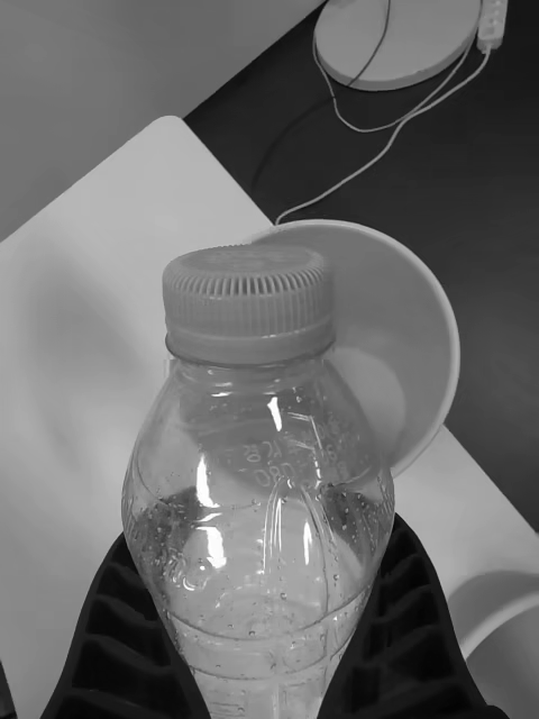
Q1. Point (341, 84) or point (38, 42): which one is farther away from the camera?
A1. Point (341, 84)

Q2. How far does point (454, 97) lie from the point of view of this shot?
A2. Roughly 145 centimetres

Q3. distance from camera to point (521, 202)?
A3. Roughly 127 centimetres

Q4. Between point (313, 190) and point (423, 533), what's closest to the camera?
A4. Point (423, 533)

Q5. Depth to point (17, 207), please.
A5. Roughly 164 centimetres

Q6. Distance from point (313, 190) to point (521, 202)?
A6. Roughly 63 centimetres

